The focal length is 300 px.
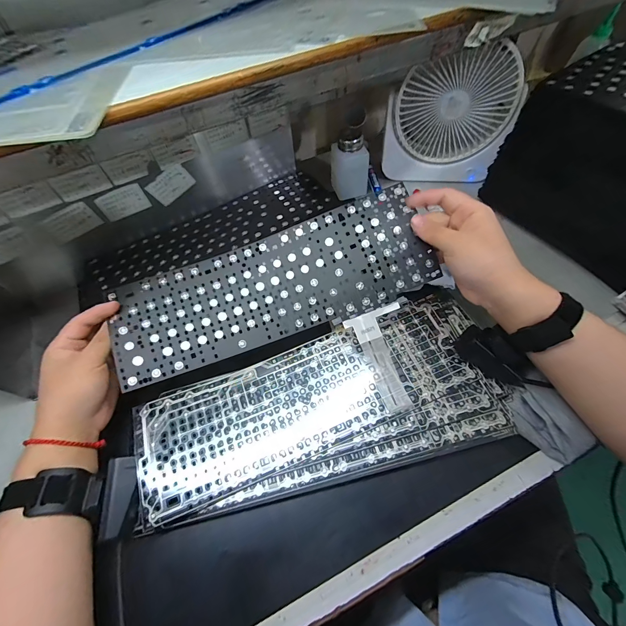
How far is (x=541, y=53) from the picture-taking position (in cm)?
66.8

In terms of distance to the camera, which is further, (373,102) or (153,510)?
(373,102)

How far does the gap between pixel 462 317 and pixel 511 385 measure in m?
0.093

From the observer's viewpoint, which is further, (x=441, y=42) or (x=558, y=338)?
(x=441, y=42)

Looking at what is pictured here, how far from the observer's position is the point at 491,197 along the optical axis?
1.571 feet

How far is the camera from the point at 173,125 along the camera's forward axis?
0.850 feet

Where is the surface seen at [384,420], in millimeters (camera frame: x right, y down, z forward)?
(76, 114, 315)

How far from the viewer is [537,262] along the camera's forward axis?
18.24 inches

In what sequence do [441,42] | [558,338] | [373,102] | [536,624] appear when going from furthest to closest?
[373,102]
[536,624]
[441,42]
[558,338]

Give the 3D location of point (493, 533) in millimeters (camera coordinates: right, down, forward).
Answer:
(264, 324, 438)

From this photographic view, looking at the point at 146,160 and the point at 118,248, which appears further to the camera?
the point at 118,248

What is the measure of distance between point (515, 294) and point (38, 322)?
0.617m

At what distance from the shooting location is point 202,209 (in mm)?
499

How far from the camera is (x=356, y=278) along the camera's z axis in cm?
34.0

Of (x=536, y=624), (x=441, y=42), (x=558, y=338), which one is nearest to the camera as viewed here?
(x=558, y=338)

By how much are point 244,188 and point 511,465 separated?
1.707 feet

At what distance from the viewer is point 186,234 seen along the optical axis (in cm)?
46.6

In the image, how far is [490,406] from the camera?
315mm

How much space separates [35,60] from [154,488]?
0.428 metres

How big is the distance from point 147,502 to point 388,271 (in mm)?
333

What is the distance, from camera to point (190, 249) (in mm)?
445

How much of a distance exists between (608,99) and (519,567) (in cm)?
59.8

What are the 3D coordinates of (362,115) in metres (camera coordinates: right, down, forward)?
(0.076, -0.302, 0.458)
